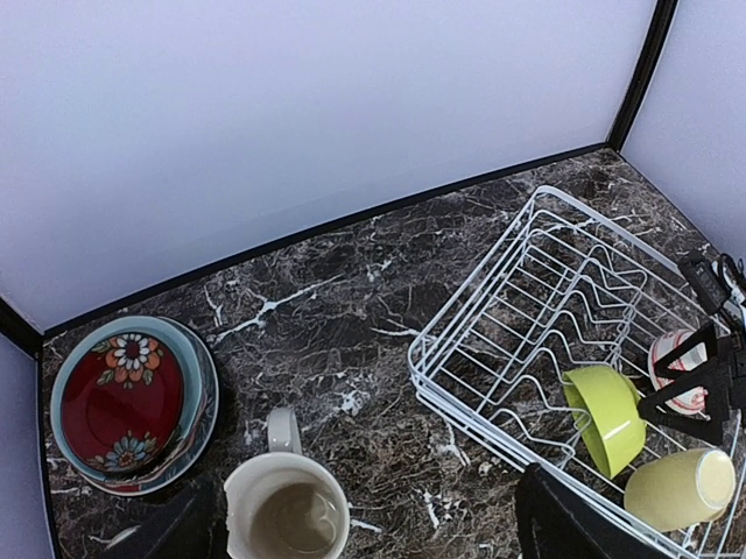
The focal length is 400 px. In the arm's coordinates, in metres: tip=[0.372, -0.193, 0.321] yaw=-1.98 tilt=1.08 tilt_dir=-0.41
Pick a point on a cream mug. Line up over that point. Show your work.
Cream mug: pixel (288, 512)
Spot straight below the gripper: (371, 532)
Error right in the image ≈ -0.080 m
Error up in the image ≈ 0.018 m
Image right, in the arm's axes = (cos(yaw), sin(yaw)) = (cos(-1.98), sin(-1.98)) = (-0.398, -0.917)
Image up, in the arm's axes = (-sin(yaw), cos(yaw)) = (0.917, -0.398)
Move = error right × image right + error up × image up = -0.080 × (-0.398, -0.917) + 0.018 × (0.917, -0.398) = (0.048, 0.066) m
Target = tip + move = (0.372, -0.193) + (0.048, 0.066) = (0.420, -0.127) m
Length of the move = √(0.048² + 0.066²) = 0.082 m
Lined up before the move (within 0.02 m)? 0.082 ≥ 0.02, so no
